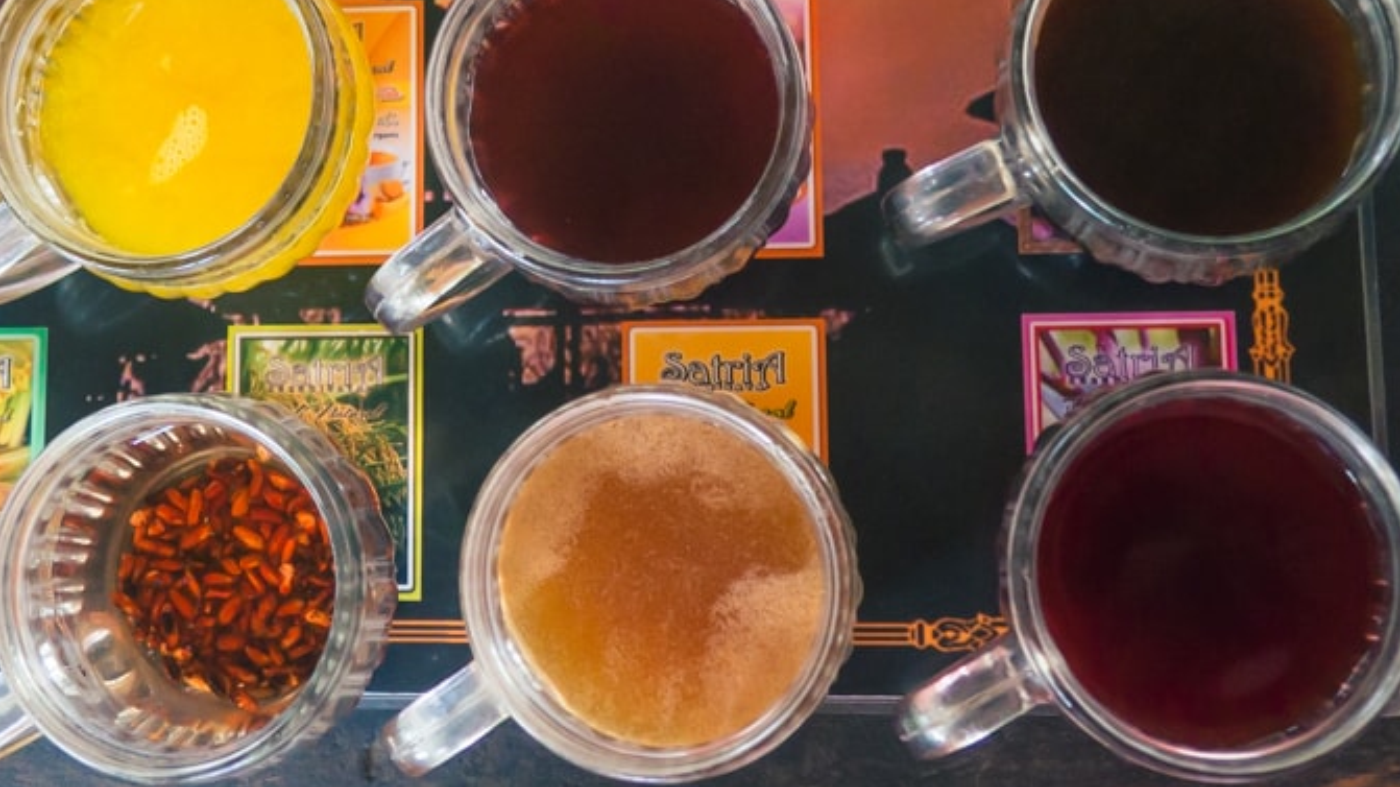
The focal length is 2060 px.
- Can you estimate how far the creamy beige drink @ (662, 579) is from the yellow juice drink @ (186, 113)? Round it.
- 0.11 metres
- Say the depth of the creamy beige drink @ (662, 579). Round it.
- 0.33 metres
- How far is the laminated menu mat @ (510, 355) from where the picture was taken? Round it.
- 0.35 metres
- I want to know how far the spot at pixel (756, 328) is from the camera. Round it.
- 0.34 metres
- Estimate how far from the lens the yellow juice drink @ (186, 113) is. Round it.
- 0.34 metres
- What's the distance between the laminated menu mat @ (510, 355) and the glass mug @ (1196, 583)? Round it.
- 0.12 metres
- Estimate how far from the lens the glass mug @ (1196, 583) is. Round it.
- 0.32 metres
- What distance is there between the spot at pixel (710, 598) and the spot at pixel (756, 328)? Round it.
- 0.05 metres
